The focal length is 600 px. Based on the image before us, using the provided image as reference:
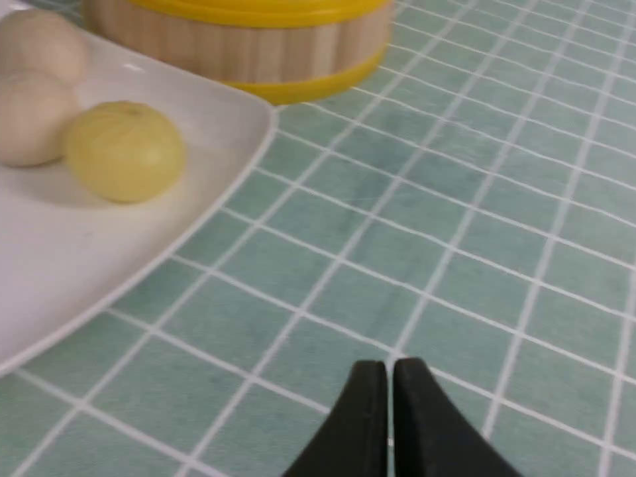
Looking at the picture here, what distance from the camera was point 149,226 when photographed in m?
0.298

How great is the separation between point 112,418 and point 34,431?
0.086ft

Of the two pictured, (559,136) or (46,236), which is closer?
(46,236)

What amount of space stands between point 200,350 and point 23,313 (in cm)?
7.3

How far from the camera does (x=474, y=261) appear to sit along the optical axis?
0.312 m

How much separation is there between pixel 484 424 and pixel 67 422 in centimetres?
16.0

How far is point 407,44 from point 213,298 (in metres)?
0.310

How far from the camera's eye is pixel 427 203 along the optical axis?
344 millimetres

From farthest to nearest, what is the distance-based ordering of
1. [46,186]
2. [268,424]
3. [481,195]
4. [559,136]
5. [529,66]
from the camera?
[529,66] > [559,136] > [481,195] > [46,186] > [268,424]

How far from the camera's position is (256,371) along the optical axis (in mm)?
250

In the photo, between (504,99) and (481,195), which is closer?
(481,195)

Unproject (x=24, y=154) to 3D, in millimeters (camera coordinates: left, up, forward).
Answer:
(143, 41, 309)

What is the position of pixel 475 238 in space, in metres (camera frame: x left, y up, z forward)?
(-0.087, 0.000, 0.326)

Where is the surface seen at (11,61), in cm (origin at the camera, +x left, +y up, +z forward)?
(16.8, 9.8, 34.9)

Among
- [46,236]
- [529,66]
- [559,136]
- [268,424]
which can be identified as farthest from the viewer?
[529,66]

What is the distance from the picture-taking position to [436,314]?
0.927 ft

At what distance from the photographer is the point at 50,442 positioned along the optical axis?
0.221 metres

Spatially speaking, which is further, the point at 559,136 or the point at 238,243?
the point at 559,136

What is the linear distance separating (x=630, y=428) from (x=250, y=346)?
0.165m

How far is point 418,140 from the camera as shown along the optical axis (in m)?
0.390

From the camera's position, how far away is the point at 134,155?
28.7 cm

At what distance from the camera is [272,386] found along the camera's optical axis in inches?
9.67
